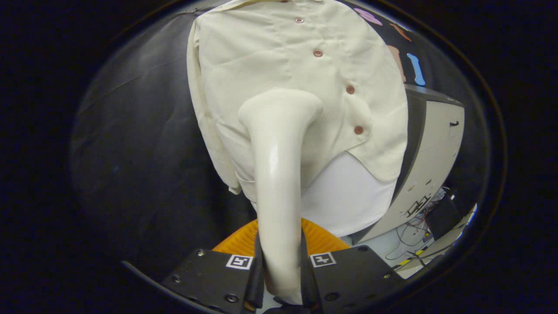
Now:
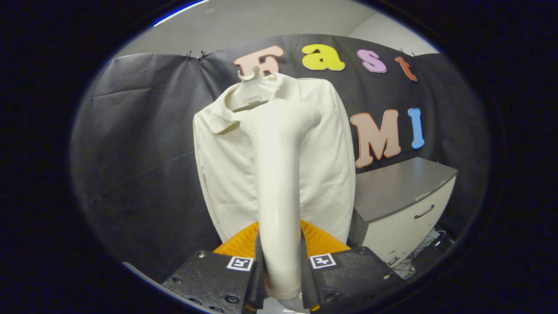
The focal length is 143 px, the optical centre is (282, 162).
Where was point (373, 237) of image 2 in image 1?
[428, 129]
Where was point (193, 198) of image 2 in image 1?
[170, 106]
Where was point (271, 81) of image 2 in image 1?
out of view
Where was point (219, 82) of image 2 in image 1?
out of view
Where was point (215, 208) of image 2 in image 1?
[202, 79]
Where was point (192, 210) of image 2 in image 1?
[166, 123]
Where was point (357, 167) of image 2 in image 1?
hidden
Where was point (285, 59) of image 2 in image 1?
out of view
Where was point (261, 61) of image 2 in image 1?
out of view
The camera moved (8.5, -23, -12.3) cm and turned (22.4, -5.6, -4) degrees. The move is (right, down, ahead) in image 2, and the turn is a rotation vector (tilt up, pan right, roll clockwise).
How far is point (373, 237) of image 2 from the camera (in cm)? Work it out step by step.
Match in image 1: (428, 129)
Lens distortion: too large to triangulate
Depth ≈ 27.7 cm
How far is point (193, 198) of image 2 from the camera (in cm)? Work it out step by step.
Match in image 1: (170, 106)
Lens distortion: too large to triangulate
Depth ≈ 45.7 cm
